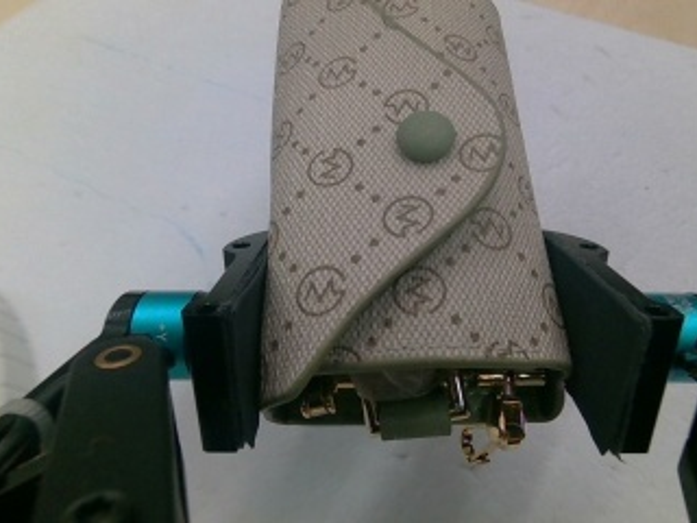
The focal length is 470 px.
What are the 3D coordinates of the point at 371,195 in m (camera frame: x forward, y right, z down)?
(0.079, 0.004, -0.011)

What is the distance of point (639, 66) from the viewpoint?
219 mm

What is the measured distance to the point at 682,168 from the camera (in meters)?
0.188

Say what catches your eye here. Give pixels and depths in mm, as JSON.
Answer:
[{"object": "little key pouch", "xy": [401, 208], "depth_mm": 77}, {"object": "round snap button", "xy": [425, 136], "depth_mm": 79}, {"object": "gold key hooks", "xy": [510, 417], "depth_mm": 76}]

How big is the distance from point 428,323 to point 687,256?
0.488ft

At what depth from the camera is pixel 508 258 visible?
0.078m

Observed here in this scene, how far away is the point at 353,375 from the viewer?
0.253ft

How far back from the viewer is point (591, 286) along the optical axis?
7.9 cm

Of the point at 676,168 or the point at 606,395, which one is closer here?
the point at 606,395

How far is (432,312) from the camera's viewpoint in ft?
0.238

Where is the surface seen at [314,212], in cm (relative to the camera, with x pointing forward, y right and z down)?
(8.1, -0.6, -0.8)

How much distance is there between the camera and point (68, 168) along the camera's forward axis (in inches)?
8.13

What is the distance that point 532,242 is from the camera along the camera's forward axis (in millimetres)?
82

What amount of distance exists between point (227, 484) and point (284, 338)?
0.082 metres

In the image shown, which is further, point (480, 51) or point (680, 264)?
point (680, 264)

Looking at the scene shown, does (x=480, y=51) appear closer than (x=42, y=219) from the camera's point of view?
Yes

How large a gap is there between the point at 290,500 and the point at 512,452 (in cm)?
6.5

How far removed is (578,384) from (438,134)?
0.165 ft
